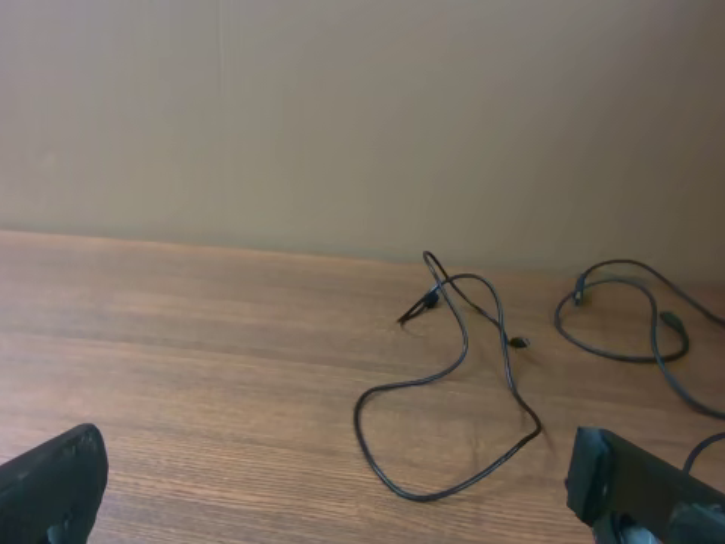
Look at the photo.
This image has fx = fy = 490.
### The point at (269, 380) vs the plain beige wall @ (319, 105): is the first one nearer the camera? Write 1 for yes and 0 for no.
1

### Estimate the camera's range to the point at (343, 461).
13.0 inches

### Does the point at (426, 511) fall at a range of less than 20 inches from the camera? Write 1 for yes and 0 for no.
1

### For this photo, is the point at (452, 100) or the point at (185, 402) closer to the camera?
The point at (185, 402)

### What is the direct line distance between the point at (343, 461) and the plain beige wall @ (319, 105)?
15.9 inches

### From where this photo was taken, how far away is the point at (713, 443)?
14.5 inches

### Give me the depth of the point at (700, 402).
16.2 inches

